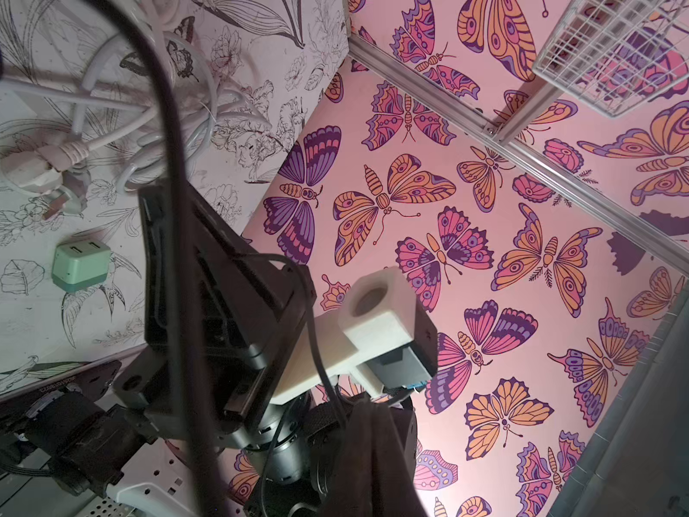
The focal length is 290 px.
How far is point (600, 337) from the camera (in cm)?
67.8
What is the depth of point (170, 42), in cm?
29.9
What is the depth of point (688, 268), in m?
0.661
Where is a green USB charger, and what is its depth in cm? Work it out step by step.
Position in the image: (83, 258)
Edges: (76, 290), (85, 240)
Apparent size = √((85 - 76)² + (290 - 240)²) = 51 px
Physical size ≈ 5.3 cm
Distance from the camera = focal length · physical size / apparent size = 290 · 5.3 / 51 = 30.1 cm
